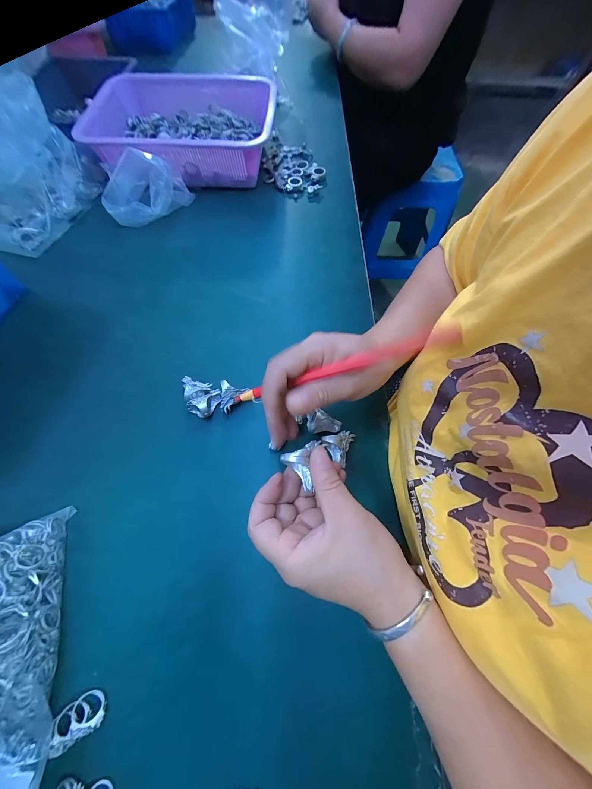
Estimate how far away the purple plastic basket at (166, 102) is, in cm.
47.4
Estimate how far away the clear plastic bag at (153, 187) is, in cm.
43.6
